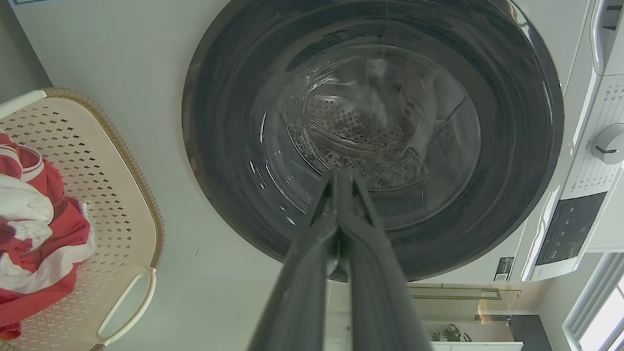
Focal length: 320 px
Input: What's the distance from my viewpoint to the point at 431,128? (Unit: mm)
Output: Approximately 425 mm.
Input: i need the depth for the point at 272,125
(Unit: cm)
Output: The point at 272,125 sits about 44.1 cm away.
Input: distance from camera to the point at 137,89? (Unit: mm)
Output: I'd estimate 428 mm.
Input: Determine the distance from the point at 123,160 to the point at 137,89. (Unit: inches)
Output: The distance is about 3.8 in.
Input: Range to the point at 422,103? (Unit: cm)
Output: Around 40.8 cm.
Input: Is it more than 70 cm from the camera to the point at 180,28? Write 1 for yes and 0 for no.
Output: 0
